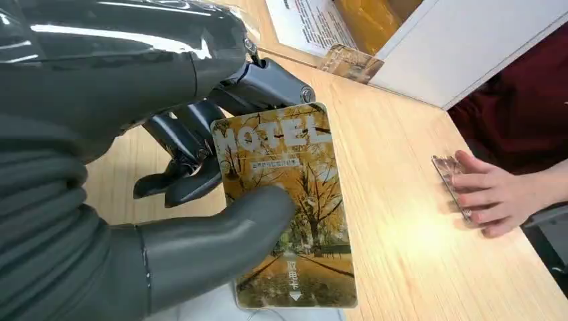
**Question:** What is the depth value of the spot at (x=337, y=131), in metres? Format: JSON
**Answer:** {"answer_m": 0.288}

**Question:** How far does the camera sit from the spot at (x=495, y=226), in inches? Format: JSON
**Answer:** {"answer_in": 12.2}

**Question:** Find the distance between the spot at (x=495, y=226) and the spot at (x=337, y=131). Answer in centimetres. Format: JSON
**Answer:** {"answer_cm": 20.4}

